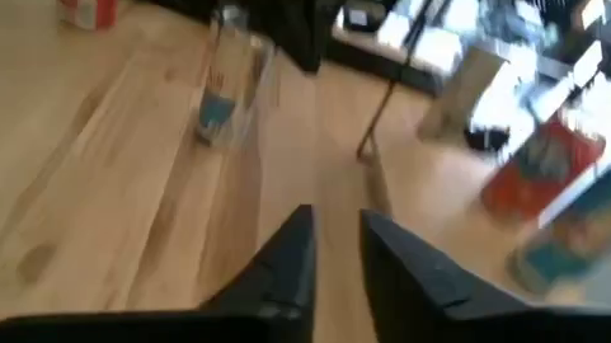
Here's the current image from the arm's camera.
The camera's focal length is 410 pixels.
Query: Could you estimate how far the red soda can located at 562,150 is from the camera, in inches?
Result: That's 14.9 in.
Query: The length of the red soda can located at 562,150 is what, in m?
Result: Around 0.118 m long.
